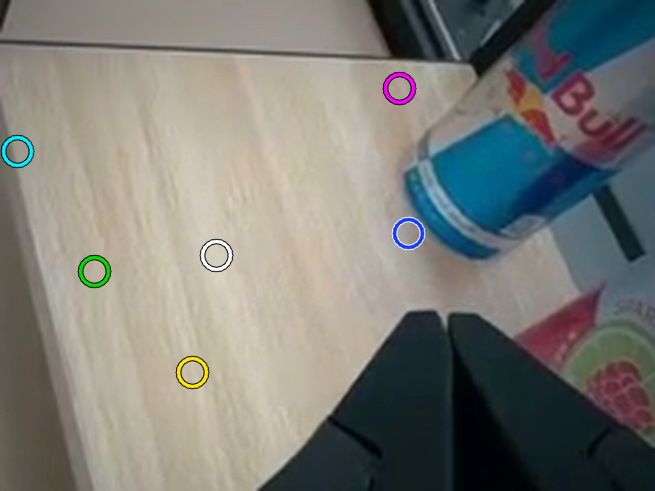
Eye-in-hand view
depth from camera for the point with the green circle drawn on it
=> 24.6 centimeters
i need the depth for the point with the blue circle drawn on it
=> 31.5 centimeters
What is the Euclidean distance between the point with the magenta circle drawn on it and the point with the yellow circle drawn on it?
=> 15.5 centimeters
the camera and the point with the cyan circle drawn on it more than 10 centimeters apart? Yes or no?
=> yes
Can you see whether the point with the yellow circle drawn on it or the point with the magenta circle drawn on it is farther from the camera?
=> the point with the magenta circle drawn on it
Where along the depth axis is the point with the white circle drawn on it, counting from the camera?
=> 27.0 centimeters
